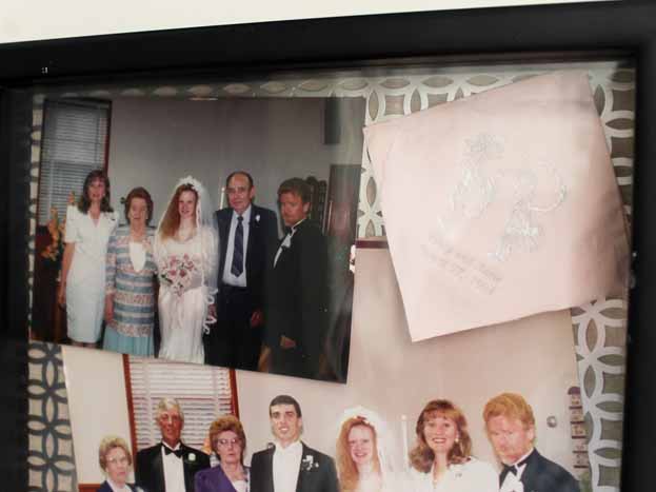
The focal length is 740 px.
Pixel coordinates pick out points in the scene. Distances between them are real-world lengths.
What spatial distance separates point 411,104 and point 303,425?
192mm

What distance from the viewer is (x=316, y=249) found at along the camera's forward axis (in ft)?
1.38

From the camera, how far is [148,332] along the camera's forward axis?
1.50 feet

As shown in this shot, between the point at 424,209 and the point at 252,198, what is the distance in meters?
0.10

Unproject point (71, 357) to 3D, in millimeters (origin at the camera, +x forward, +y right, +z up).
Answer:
(482, -167, -73)

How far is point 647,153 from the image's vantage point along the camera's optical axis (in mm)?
353

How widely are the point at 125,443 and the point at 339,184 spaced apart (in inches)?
8.5

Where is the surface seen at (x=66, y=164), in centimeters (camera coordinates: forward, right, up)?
(48, -17, 5)

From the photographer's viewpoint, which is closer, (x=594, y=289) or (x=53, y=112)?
(x=594, y=289)

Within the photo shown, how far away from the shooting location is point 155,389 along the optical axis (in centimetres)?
46

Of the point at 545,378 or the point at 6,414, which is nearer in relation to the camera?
the point at 545,378

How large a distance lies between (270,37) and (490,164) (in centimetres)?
14

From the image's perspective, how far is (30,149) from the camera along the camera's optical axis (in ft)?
1.61

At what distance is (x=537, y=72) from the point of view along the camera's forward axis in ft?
1.25

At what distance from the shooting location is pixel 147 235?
17.9 inches

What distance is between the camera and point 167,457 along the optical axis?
462 millimetres

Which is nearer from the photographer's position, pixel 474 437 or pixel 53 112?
pixel 474 437

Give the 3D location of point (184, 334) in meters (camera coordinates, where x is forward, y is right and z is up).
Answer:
(0.45, -0.09, -0.05)

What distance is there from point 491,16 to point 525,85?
40 mm

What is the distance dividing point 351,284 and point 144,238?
0.13 meters

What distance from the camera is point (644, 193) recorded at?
355mm
